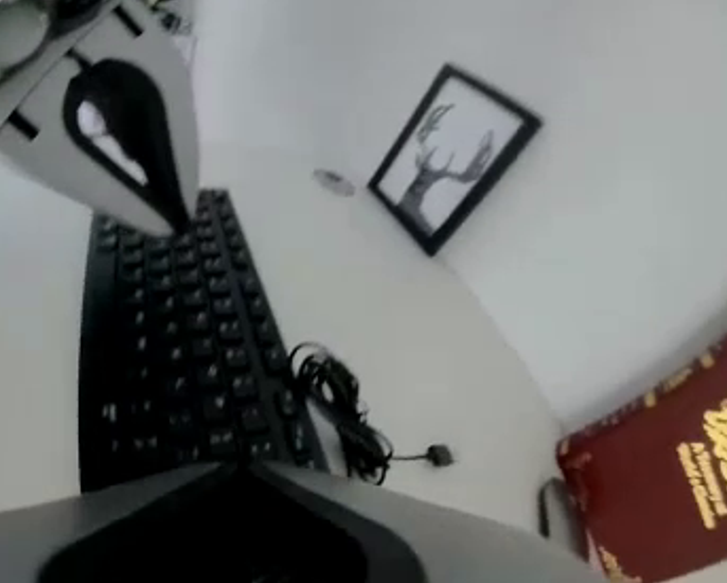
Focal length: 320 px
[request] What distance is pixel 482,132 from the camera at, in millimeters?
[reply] ~378 mm.
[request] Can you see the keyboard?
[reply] Yes.
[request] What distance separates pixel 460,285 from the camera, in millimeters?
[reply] ~428 mm.
